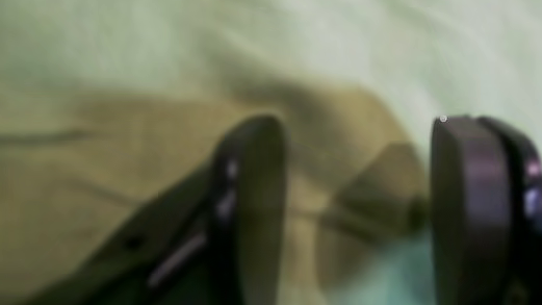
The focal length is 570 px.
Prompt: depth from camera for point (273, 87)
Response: 0.120 m

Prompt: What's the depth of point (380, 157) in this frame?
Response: 0.121 m

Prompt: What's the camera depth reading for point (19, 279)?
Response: 0.108 m

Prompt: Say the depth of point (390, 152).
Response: 0.121 m

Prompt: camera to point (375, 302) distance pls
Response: 0.115 m

